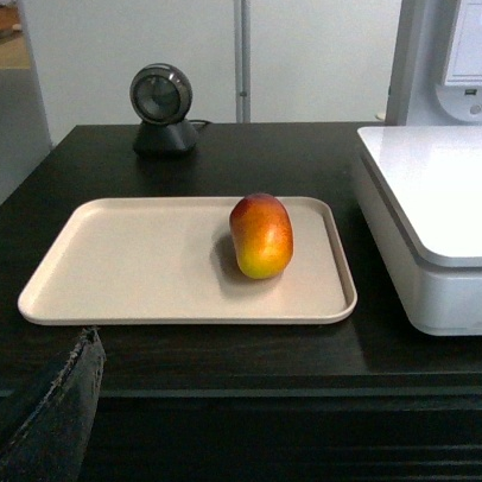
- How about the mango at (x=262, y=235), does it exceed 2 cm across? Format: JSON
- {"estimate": true}
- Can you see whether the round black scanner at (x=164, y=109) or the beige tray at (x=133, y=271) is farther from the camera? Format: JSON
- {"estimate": "round black scanner"}
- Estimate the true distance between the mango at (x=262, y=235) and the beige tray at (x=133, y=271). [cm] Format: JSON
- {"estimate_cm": 13.9}
